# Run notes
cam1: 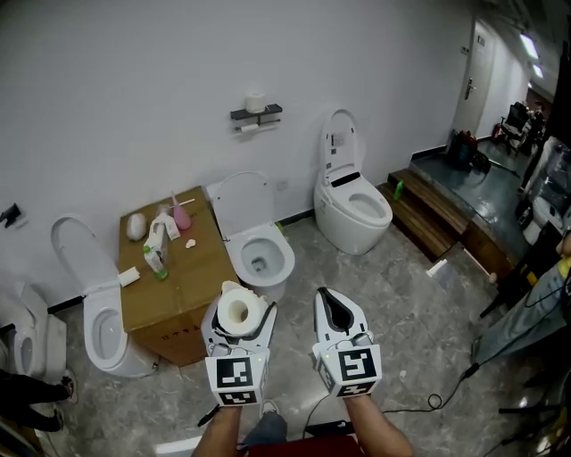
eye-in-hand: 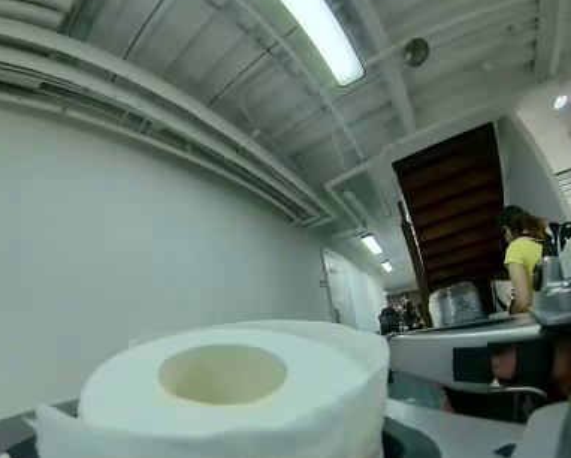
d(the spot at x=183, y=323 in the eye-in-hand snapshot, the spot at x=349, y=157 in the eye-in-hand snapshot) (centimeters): 269
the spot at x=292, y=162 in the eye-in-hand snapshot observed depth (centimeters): 284
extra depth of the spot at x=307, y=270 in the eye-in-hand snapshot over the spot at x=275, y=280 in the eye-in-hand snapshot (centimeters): 75
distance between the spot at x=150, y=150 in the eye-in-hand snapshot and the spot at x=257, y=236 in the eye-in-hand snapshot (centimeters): 134
